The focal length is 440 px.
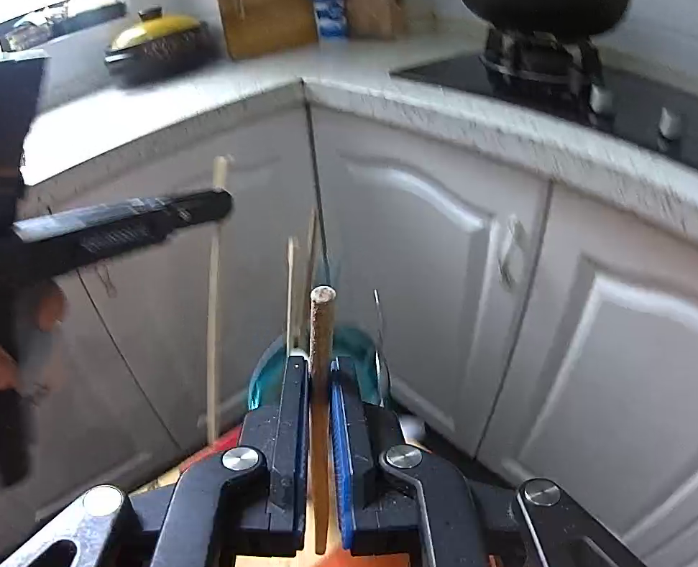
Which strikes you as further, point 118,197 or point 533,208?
point 118,197

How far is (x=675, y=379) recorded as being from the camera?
439 mm

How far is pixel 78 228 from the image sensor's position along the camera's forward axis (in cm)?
14.9

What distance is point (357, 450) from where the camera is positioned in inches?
3.39

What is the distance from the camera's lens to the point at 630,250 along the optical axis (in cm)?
42.7

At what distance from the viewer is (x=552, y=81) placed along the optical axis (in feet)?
1.93

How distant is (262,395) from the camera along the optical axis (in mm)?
383

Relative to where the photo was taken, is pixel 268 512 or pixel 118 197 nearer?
pixel 268 512

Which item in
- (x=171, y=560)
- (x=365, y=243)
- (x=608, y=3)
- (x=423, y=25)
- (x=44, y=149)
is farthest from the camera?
(x=423, y=25)

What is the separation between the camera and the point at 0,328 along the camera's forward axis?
0.460 feet

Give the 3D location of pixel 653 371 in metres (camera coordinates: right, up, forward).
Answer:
(0.393, -0.118, 0.464)

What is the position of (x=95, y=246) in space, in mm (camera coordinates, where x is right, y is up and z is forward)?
(-100, 14, 155)

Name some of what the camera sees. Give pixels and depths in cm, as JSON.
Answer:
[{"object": "cup", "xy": [266, 374], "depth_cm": 39.0}, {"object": "round brownish chopstick", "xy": [321, 367], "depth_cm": 11.8}]

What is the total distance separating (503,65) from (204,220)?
2.080 feet

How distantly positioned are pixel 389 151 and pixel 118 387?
0.63 m

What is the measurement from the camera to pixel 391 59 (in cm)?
74.8

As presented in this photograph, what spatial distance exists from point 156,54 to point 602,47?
95.9cm

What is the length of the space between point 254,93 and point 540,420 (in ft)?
2.31
